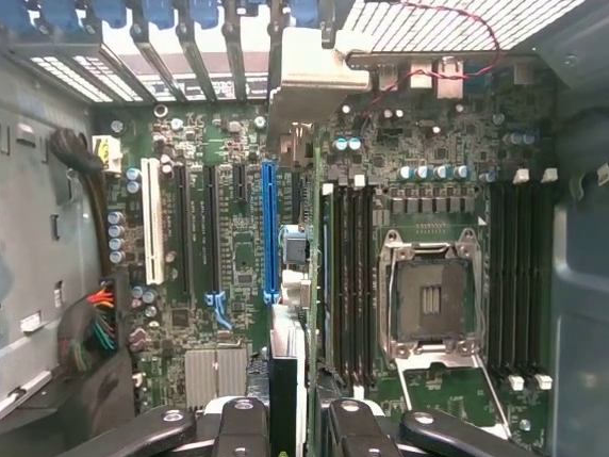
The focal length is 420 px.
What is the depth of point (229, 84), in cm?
27.2
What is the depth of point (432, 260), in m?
0.30
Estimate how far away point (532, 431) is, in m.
0.32
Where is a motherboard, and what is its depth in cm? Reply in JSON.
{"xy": [413, 198], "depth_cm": 29.7}
